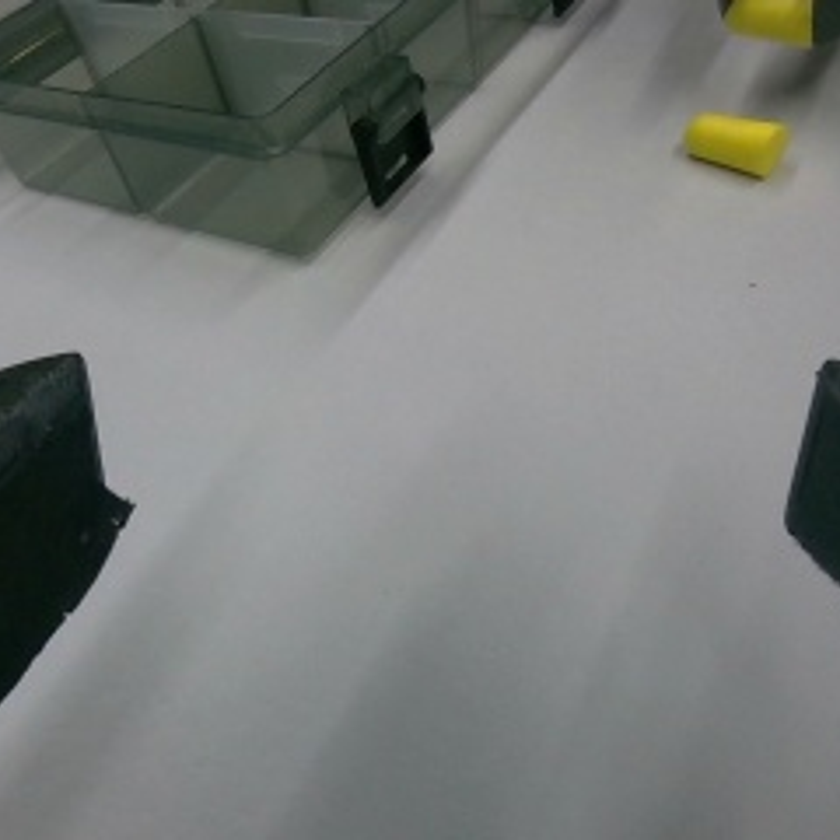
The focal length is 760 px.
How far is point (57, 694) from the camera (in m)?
0.134
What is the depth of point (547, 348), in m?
0.168
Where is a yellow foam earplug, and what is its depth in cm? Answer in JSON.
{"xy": [740, 145], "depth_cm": 19.1}
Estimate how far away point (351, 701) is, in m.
0.125
